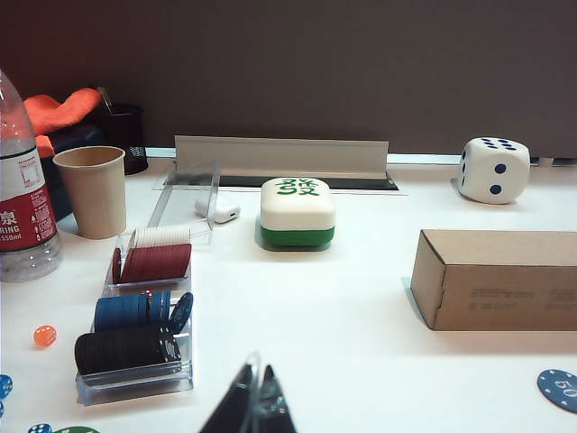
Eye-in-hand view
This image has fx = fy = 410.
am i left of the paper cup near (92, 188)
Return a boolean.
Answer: False
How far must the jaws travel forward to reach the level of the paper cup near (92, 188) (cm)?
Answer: About 33.9 cm.
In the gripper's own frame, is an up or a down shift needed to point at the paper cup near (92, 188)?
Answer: Down.
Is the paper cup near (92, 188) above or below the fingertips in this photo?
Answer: Above.
